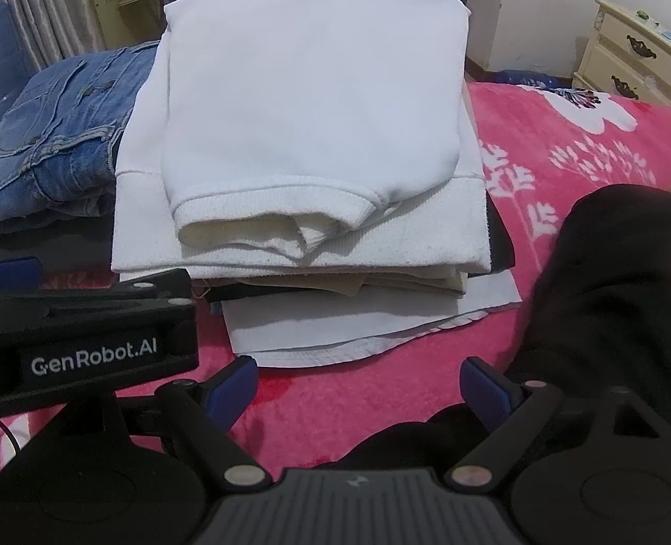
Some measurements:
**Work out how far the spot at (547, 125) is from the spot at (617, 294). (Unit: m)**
I get 0.324m.

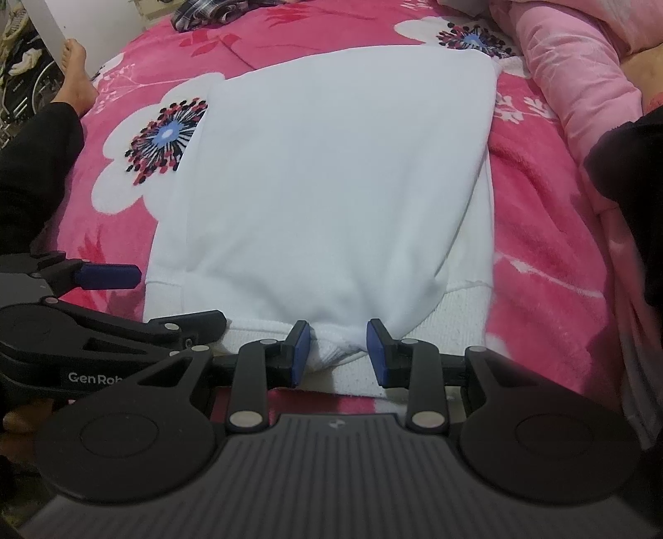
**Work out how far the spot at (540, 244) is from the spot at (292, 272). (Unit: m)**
I get 0.164m.

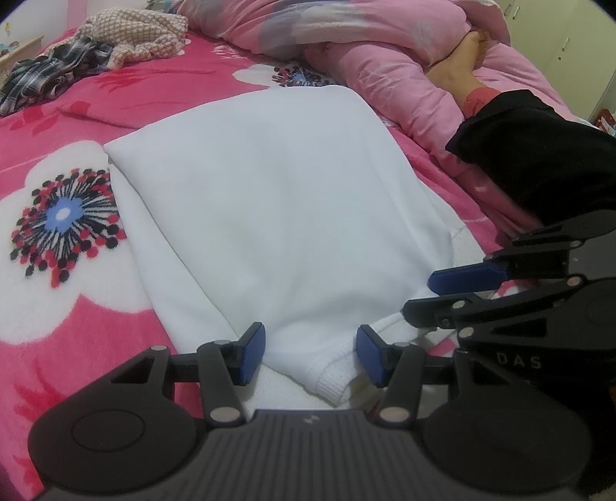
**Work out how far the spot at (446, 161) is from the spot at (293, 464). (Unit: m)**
I get 0.375m.

